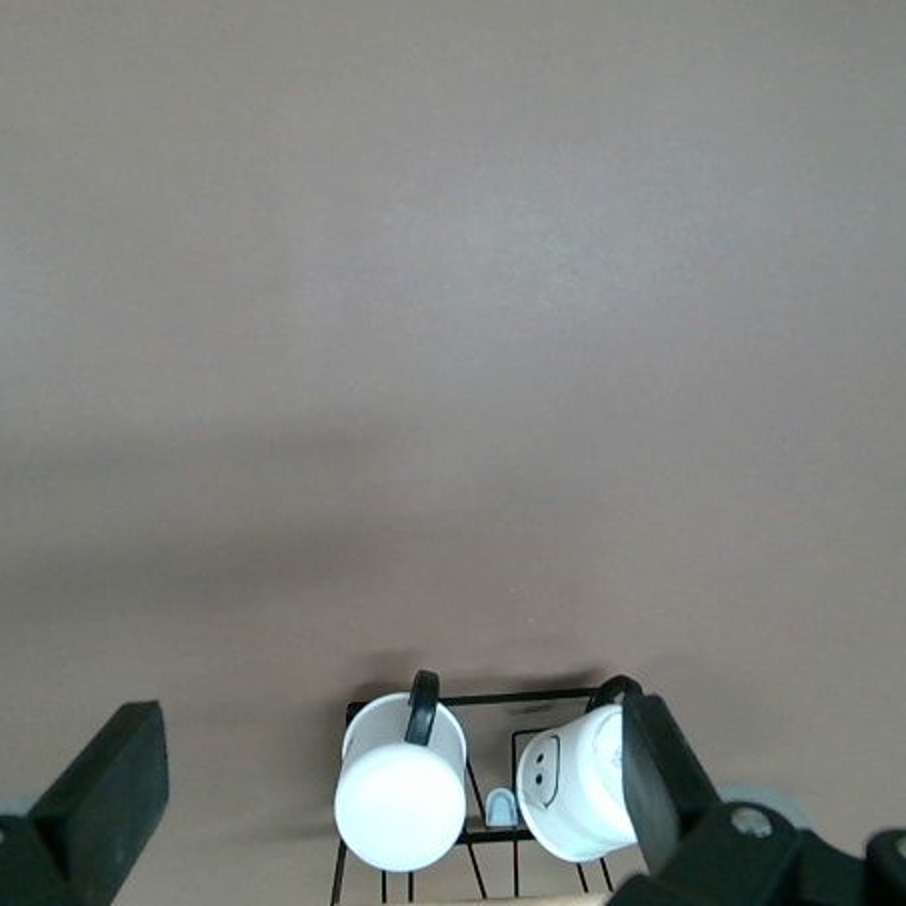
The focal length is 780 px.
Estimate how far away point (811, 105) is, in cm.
59.3
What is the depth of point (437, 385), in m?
0.617
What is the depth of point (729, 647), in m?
0.657
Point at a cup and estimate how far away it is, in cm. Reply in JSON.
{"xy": [399, 795], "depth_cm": 50.3}
